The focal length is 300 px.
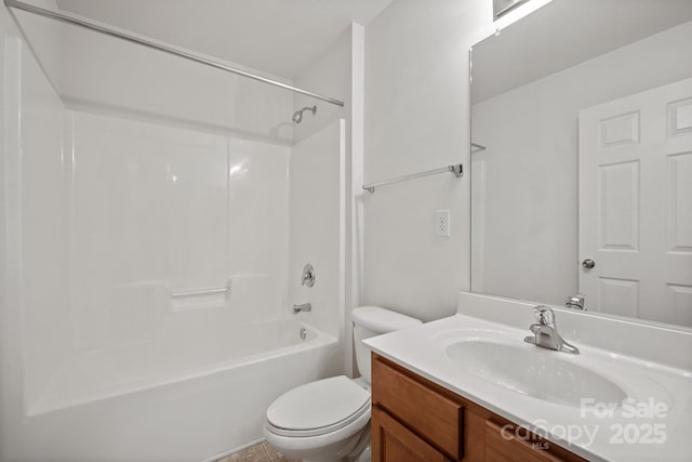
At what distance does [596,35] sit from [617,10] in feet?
0.24

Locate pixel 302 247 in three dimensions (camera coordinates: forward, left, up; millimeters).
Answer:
(2334, 342, -127)

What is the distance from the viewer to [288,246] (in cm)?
254

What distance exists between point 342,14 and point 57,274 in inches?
84.4

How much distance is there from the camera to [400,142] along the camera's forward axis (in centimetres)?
163

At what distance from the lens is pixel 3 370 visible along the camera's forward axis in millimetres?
1035

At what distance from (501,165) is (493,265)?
409 millimetres

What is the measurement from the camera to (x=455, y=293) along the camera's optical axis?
4.41 feet

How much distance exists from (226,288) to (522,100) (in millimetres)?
2133

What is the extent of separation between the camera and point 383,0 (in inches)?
65.9

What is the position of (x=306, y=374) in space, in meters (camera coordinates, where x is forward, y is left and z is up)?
(1.71, 0.23, -0.82)

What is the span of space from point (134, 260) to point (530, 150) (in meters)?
2.29

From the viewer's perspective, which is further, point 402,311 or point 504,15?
point 402,311

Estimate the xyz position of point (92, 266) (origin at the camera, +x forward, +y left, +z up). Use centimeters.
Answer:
(184, 156, -22)

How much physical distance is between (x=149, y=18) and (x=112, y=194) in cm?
112

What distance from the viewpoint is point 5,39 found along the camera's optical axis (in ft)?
3.50

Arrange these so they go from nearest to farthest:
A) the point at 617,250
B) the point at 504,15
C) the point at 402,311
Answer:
the point at 617,250, the point at 504,15, the point at 402,311

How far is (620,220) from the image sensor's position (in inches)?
34.8

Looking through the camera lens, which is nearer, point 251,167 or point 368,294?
point 368,294

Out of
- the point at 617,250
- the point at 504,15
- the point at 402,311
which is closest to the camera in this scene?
the point at 617,250

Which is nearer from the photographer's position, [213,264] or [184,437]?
[184,437]

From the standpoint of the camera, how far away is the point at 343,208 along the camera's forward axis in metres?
1.89

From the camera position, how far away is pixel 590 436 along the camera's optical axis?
1.71ft
